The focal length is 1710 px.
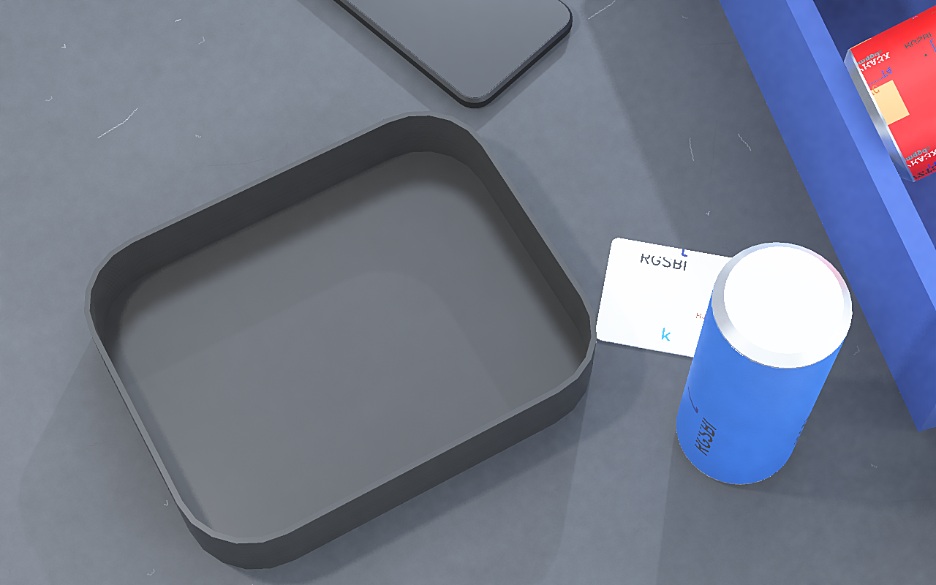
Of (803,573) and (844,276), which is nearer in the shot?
(803,573)

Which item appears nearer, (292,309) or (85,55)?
(292,309)

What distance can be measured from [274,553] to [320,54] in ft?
0.870

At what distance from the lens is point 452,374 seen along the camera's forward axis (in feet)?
2.543

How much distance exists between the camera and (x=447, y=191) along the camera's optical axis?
0.818 metres

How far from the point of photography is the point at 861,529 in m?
0.746

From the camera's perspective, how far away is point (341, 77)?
85.0cm

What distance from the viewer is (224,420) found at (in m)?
0.765

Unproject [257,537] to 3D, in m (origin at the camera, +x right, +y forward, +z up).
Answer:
(-0.087, 0.707, -0.101)

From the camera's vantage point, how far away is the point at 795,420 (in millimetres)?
694

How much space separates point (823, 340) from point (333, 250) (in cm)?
25.9

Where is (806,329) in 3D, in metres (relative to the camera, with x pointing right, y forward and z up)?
(0.127, 0.640, -0.014)

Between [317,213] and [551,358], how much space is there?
0.133 metres

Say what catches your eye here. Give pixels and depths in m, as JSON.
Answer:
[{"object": "can", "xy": [761, 360], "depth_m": 0.638}]

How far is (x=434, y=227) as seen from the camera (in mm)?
809

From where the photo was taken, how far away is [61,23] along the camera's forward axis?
0.865 meters

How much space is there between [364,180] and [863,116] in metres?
0.235

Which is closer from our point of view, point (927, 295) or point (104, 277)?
point (927, 295)
